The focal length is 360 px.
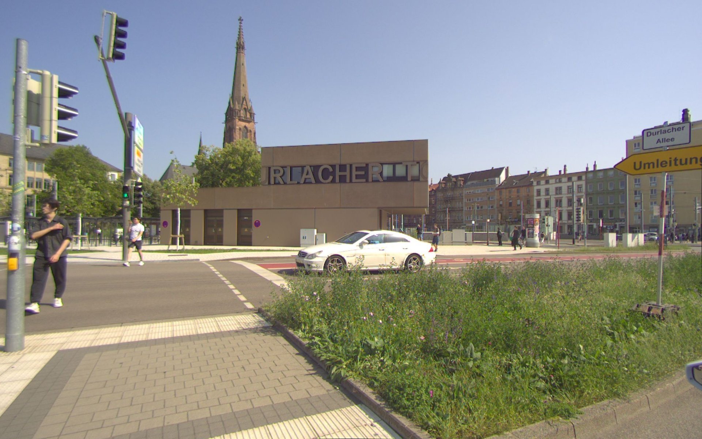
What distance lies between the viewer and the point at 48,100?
4260mm

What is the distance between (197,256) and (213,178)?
6731 centimetres

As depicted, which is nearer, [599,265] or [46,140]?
[46,140]

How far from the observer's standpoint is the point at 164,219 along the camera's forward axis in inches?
1181

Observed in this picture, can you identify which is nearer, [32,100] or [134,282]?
[32,100]

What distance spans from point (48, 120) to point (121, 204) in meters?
12.9

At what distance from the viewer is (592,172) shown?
600 centimetres

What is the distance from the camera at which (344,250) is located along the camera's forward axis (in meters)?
11.0

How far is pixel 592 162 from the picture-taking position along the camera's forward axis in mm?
6050

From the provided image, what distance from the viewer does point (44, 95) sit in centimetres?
429

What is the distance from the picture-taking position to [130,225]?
43.4ft

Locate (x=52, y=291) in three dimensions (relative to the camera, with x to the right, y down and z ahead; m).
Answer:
(-5.41, 1.20, 6.47)

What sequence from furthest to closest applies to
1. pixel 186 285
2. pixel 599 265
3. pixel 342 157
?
1. pixel 342 157
2. pixel 599 265
3. pixel 186 285

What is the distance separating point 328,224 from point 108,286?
1930 centimetres

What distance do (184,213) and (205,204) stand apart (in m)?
2.45

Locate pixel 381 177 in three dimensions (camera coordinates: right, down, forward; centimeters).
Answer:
(206, -316, 2646)

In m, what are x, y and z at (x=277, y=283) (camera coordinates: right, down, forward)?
(-1.89, 1.47, 8.92)

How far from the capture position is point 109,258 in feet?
50.4

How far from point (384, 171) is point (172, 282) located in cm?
1974

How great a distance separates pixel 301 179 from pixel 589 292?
75.6ft

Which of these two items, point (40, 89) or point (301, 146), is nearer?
point (40, 89)

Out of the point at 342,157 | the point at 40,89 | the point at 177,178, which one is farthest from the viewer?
the point at 342,157

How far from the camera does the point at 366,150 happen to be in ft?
87.1
